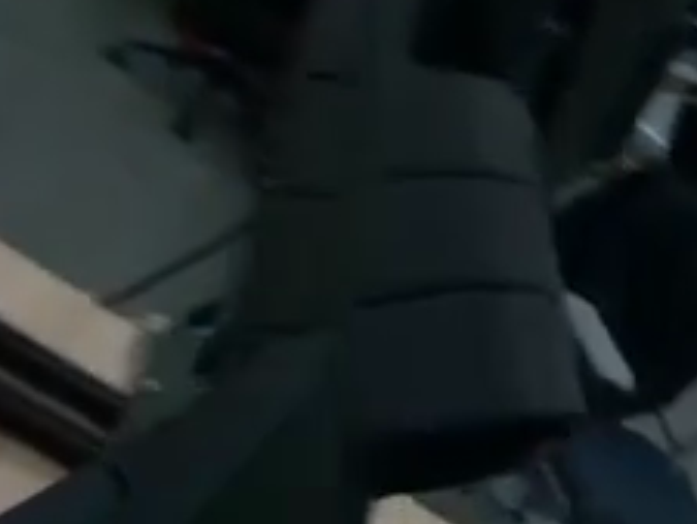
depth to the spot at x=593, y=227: 87 in
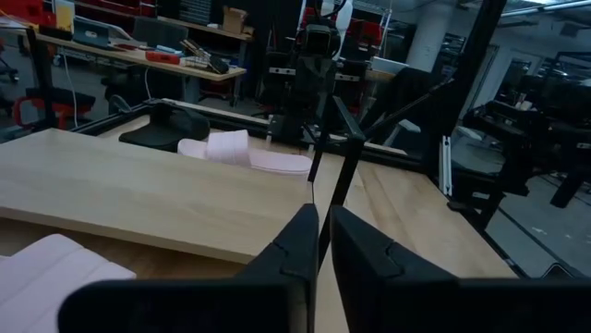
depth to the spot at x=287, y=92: 28 in
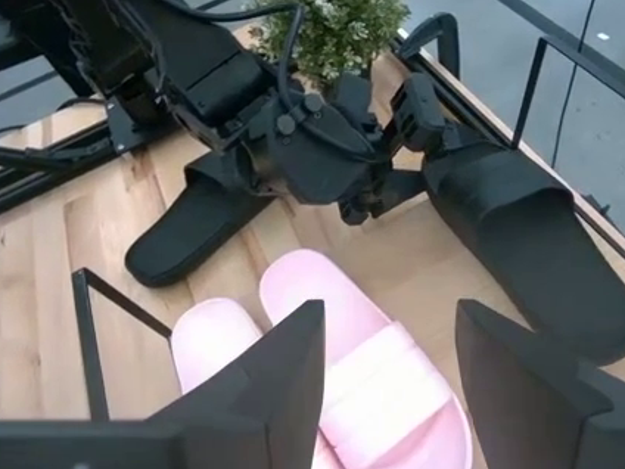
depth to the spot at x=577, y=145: 66 in
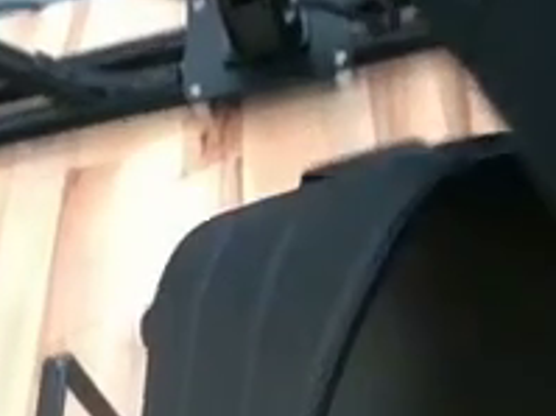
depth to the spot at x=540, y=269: 5 in
